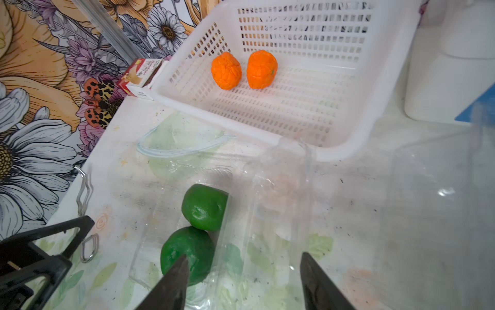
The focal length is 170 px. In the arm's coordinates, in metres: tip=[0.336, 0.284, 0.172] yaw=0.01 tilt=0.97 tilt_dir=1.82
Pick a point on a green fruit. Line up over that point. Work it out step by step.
Green fruit: at (189, 241)
Going straight down, the gripper lands at: (283, 257)
Offset right in the image ≈ -0.111 m
Offset up in the image ≈ 0.016 m
Image right, in the arm's axes = (cos(yaw), sin(yaw)) = (cos(0.01), sin(0.01)) = (1.000, 0.010)
Image up, in the arm's axes = (-sin(yaw), cos(yaw)) = (-0.010, 1.000)
Move = offset right × image right + offset up × image up = -0.111 × (1.000, 0.010) + 0.016 × (-0.010, 1.000) = (-0.111, 0.015) m
Target = tip + move = (0.336, 0.284) + (-0.111, 0.015) = (0.225, 0.299) m
Distance to move = √((-0.111)² + 0.015²) = 0.112 m
Lined up before the move (within 0.02 m)? 0.112 ≥ 0.02, so no
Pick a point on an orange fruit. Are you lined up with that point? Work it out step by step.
Orange fruit: at (225, 66)
Going straight down, the gripper lands at: (283, 257)
Offset right in the image ≈ -0.079 m
Offset up in the image ≈ 0.322 m
Image right, in the arm's axes = (cos(yaw), sin(yaw)) = (cos(0.01), sin(0.01)) = (1.000, 0.010)
Image up, in the arm's axes = (-sin(yaw), cos(yaw)) = (-0.010, 1.000)
Move = offset right × image right + offset up × image up = -0.079 × (1.000, 0.010) + 0.322 × (-0.010, 1.000) = (-0.082, 0.321) m
Target = tip + move = (0.336, 0.284) + (-0.082, 0.321) = (0.254, 0.605) m
Distance to move = √((-0.082)² + 0.321²) = 0.331 m
Lined up (within 0.02 m)? 0.331 ≥ 0.02, so no
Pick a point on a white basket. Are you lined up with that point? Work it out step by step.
White basket: at (337, 45)
Going straight down, the gripper lands at: (283, 257)
Offset right in the image ≈ 0.130 m
Offset up in the image ≈ 0.318 m
Image right, in the arm's axes = (cos(yaw), sin(yaw)) = (cos(0.01), sin(0.01)) = (1.000, 0.010)
Image up, in the arm's axes = (-sin(yaw), cos(yaw)) = (-0.010, 1.000)
Move = offset right × image right + offset up × image up = 0.130 × (1.000, 0.010) + 0.318 × (-0.010, 1.000) = (0.127, 0.319) m
Target = tip + move = (0.336, 0.284) + (0.127, 0.319) = (0.463, 0.603) m
Distance to move = √(0.127² + 0.319²) = 0.343 m
Lined up (within 0.02 m)? 0.343 ≥ 0.02, so no
